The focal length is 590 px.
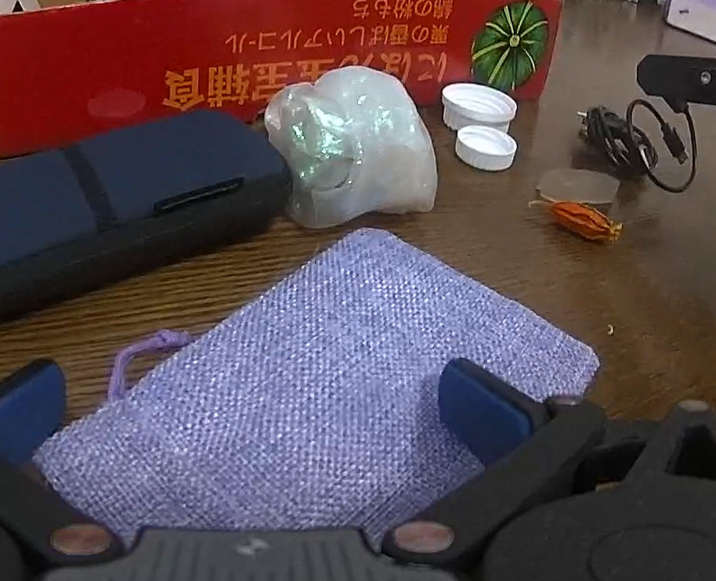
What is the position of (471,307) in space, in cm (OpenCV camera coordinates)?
(3.5, 0.6, 18.0)

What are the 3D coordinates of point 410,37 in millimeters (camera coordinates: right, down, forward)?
(31, -129, 284)

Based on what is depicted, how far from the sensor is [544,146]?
30.2 cm

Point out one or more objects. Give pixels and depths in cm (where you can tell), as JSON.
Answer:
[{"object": "crinkly clear bag", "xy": [353, 156]}, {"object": "purple drawstring pouch", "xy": [322, 376], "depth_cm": 15.4}, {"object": "red cardboard box", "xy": [259, 63], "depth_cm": 25.8}, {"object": "navy zip case", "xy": [95, 211], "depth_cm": 16.4}]

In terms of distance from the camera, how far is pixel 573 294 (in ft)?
0.685

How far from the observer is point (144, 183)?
17.5cm

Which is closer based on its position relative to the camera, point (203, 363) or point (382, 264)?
point (203, 363)

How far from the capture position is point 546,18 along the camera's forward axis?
312 mm

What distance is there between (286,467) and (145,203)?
9.2 cm

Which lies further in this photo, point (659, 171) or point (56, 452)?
point (659, 171)

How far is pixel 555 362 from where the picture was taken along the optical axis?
0.168m

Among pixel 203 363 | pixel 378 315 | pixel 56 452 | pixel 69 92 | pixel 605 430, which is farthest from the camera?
pixel 69 92

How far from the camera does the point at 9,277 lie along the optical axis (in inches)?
5.93

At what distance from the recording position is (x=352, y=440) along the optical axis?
0.467 ft

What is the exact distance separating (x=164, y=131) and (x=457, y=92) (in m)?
0.171

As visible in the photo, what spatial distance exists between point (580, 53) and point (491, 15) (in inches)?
8.66

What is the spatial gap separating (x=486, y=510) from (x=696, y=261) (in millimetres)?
216

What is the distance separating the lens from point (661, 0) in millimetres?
781
